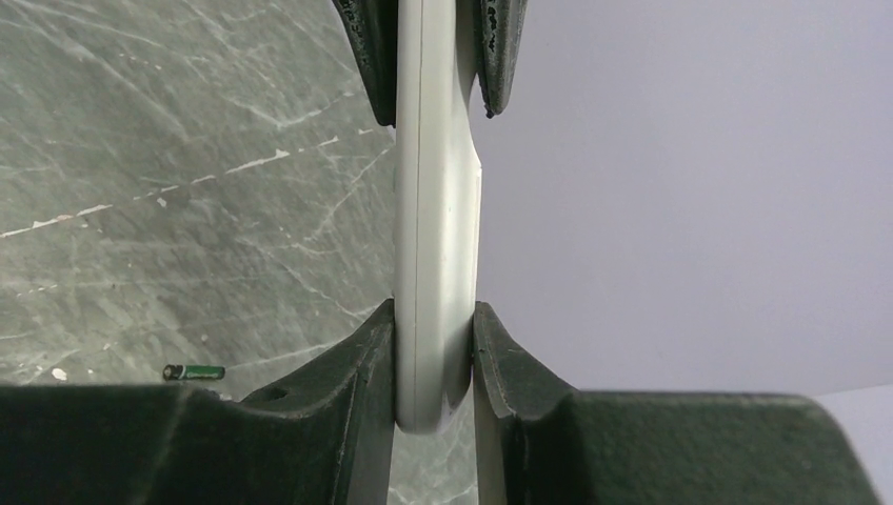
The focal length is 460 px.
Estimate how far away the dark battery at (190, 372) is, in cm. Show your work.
Real size ≈ 4.3 cm
Edges: (162, 372), (224, 372)
Size in pixels = 224 - 162 = 62 px
Distance from the camera = focal length * real size / size in pixels = 460 * 4.3 / 62 = 31.9 cm
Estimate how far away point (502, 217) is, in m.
0.765
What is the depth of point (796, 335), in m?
0.696
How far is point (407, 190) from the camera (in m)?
0.111
